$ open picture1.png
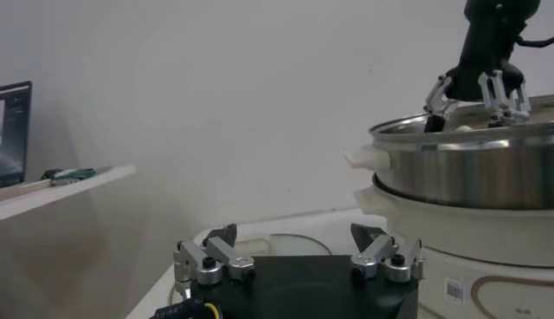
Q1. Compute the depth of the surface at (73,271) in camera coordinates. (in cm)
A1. Roughly 83.2 cm.

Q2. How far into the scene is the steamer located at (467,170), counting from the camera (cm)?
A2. Roughly 25.6 cm.

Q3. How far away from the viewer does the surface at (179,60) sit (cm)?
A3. Roughly 68.5 cm.

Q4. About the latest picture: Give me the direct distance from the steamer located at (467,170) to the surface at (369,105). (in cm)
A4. Roughly 43.2 cm.

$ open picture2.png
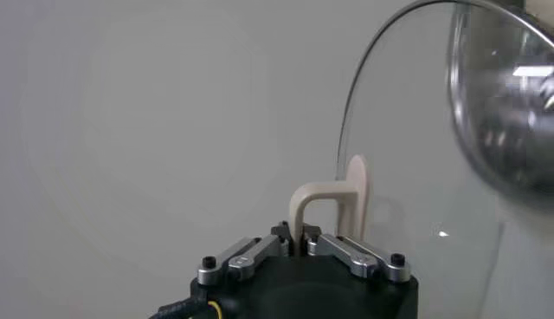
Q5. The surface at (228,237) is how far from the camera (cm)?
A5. Roughly 61.9 cm.

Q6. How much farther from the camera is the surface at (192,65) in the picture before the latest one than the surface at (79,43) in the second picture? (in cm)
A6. 11.6 cm.

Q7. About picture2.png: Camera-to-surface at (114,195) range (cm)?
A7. Roughly 63.6 cm.

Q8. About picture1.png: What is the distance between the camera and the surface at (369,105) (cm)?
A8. Roughly 66.4 cm.

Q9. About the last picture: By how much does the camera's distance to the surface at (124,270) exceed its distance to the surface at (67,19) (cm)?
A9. Roughly 11.9 cm.

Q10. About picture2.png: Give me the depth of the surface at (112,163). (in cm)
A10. Roughly 62.3 cm.

